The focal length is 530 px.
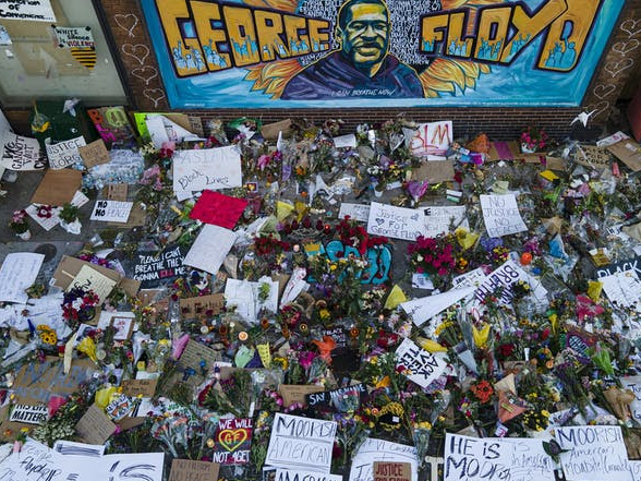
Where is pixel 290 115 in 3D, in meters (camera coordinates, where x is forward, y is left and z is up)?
(8.41, 0.46, 1.96)

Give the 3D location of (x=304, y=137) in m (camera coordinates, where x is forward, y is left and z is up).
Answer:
(8.48, 0.25, 1.62)

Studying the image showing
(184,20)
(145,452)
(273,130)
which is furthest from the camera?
(273,130)

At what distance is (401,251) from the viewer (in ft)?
24.3

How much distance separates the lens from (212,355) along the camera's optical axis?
654 centimetres

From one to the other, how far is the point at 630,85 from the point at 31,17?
9016mm

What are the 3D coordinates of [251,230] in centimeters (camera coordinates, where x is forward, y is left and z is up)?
(758, 97, 14)

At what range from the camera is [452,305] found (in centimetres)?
674

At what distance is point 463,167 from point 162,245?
4648 mm

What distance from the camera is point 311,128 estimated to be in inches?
336

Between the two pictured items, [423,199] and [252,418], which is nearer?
[252,418]

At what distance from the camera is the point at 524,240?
731 cm

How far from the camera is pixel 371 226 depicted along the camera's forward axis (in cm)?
757

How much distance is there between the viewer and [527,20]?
7.02m

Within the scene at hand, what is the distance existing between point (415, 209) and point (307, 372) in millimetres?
2888

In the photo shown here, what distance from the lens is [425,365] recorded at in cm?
628

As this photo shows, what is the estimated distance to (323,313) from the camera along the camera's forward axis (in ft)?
21.6

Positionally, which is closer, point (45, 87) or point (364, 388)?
point (364, 388)

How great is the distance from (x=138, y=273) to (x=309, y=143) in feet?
10.4

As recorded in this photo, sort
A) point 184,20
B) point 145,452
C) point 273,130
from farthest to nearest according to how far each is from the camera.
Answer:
point 273,130 > point 184,20 > point 145,452

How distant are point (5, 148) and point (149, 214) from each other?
2697 millimetres

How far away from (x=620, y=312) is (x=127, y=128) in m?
7.65

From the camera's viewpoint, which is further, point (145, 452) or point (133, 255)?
point (133, 255)
